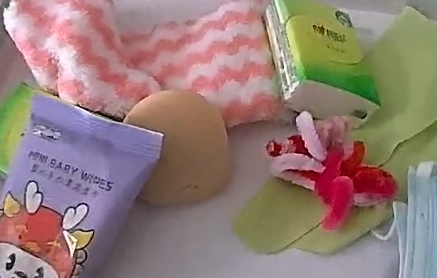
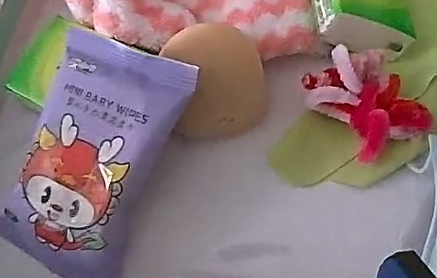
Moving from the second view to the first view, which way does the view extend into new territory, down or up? up
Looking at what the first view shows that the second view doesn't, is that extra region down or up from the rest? up
